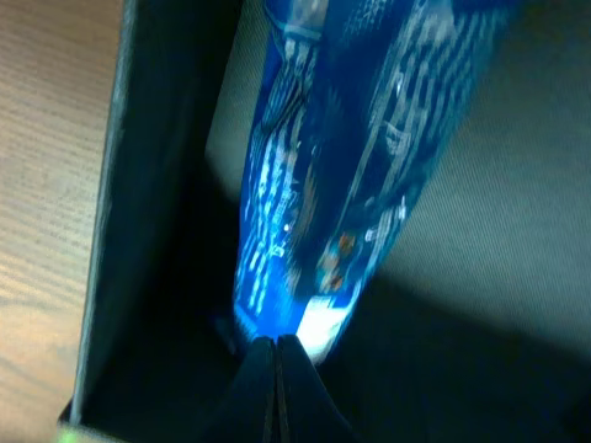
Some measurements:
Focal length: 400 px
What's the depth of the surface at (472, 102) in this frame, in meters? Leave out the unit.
0.136
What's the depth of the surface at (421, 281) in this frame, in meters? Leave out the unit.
0.169
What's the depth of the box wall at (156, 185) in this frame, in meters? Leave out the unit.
0.106
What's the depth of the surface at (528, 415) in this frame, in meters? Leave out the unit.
0.192
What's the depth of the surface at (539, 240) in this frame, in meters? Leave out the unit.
0.155
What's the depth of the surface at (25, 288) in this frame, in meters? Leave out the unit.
0.199
